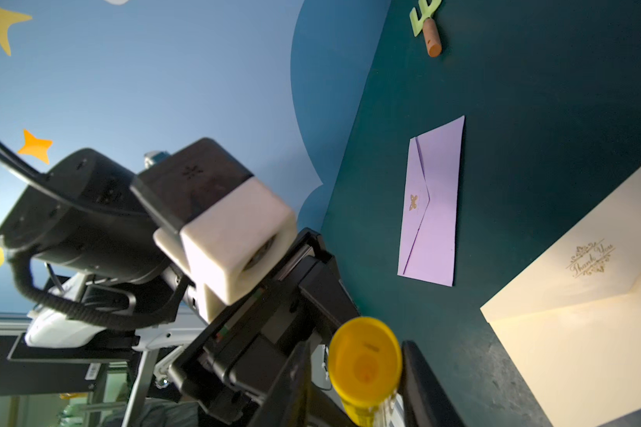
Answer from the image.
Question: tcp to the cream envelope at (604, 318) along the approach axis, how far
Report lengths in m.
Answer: 0.085 m from the fingertips.

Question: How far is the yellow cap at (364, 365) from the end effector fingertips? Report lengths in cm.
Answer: The yellow cap at (364, 365) is 0.5 cm away.

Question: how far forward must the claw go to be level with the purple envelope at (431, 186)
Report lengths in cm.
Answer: 30.7 cm ahead.

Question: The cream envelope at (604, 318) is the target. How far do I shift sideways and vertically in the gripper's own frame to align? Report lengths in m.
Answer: Aligning the claw with the cream envelope at (604, 318) in the gripper frame takes 0.193 m right and 0.072 m down.

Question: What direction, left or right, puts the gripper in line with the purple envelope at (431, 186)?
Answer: Easy: right.

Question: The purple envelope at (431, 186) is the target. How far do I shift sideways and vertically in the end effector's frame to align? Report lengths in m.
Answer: It's 0.119 m right and 0.057 m down in the gripper's frame.

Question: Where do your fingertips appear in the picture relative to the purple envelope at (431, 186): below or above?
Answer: In the picture, the fingertips are below the purple envelope at (431, 186).

